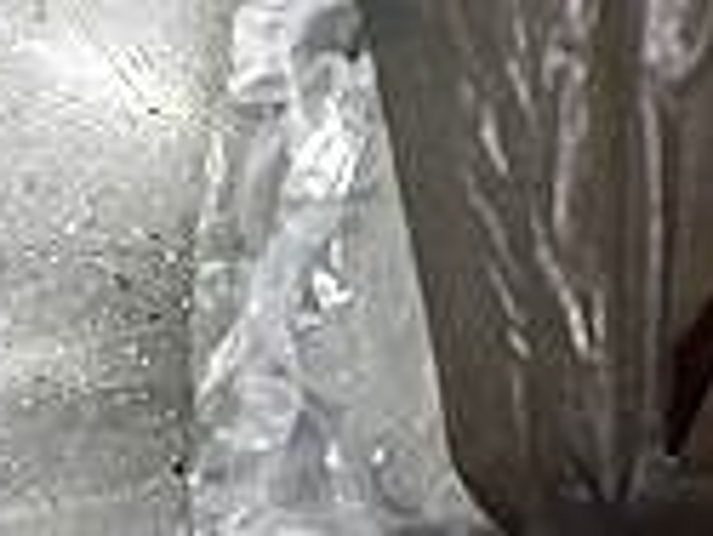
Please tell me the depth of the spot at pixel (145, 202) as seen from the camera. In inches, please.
Roughly 7.1in.
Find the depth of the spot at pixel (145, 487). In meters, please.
I'd estimate 0.193m.
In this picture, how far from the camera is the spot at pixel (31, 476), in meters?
Approximately 0.162m.
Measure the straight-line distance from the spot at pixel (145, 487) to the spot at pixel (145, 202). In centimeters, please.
Roughly 10.2cm in a straight line.
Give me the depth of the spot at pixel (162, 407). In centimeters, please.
Depth: 21.0cm.
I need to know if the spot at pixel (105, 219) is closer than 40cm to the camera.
yep
